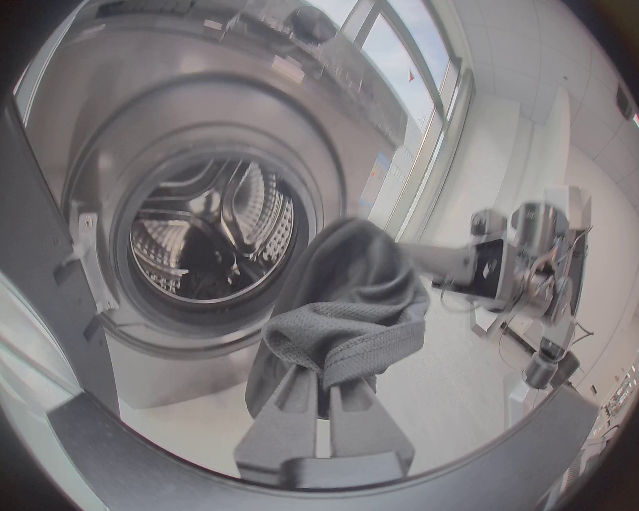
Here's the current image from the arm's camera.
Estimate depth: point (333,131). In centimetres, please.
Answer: Seen from the camera, point (333,131) lies at a depth of 21.9 cm.
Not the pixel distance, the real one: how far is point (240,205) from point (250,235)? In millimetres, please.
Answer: Between point (240,205) and point (250,235), the distance is 116 mm.
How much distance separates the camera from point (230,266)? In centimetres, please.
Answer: In this image, the depth of point (230,266) is roughly 55.4 cm.
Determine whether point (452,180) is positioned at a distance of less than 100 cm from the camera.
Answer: nope
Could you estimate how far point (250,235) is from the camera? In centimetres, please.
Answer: The z-distance from the camera to point (250,235) is 56.3 cm.
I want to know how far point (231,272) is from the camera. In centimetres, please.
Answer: In this image, the depth of point (231,272) is roughly 55.6 cm.
